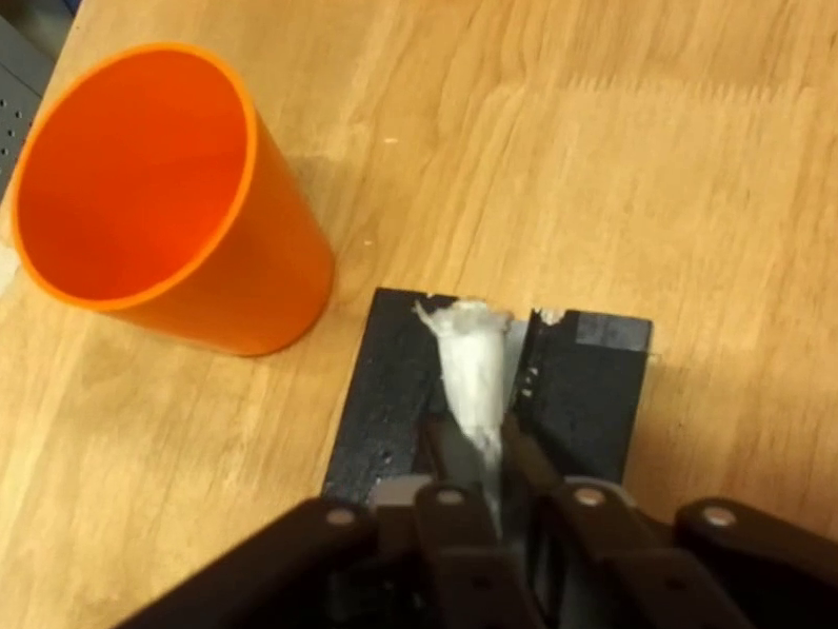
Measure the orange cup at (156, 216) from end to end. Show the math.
Real span ≈ 8.9 cm
Opposite edges: (83, 76), (227, 351)
Span in pixels = √((227 − 83)² + (351 − 76)²) = 310 px
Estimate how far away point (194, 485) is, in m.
0.272
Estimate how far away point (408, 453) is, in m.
0.188
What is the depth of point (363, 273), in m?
0.268
